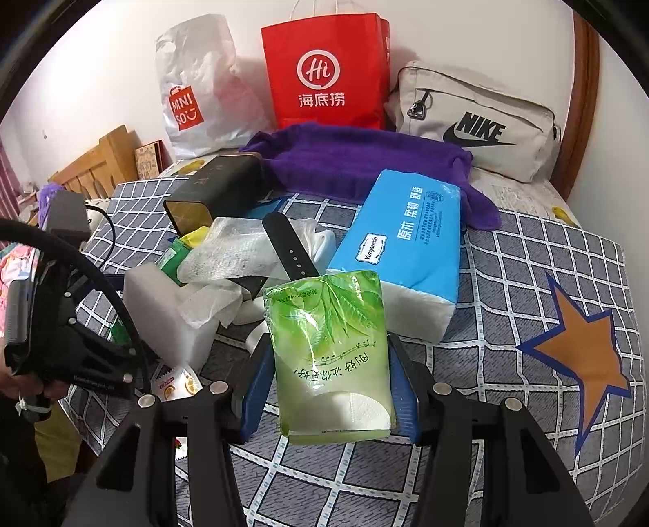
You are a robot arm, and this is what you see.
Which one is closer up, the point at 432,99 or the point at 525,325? The point at 525,325.
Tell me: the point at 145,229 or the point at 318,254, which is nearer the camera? The point at 318,254.
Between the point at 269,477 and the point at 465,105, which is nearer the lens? The point at 269,477.
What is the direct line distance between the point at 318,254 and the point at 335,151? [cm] 31.0 centimetres.
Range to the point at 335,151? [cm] 42.5 centimetres.
